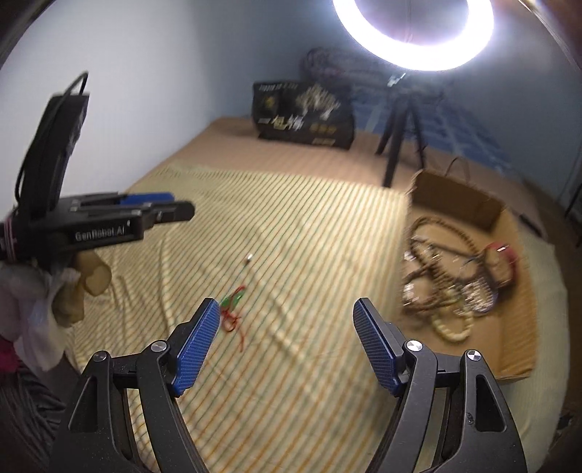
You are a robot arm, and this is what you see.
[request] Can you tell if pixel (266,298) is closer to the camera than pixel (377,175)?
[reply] Yes
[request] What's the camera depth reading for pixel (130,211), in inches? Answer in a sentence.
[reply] Looking through the camera, pixel (130,211) is about 4.6 inches away.
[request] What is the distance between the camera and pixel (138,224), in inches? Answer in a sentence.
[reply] The range from the camera to pixel (138,224) is 4.7 inches.
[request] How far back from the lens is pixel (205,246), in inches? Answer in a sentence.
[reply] From the viewpoint of this photo, pixel (205,246) is 11.6 inches away.
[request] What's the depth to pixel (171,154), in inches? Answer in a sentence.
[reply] Seen from the camera, pixel (171,154) lies at a depth of 20.8 inches.
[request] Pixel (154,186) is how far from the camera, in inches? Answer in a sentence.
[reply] From the lens, pixel (154,186) is about 16.4 inches away.
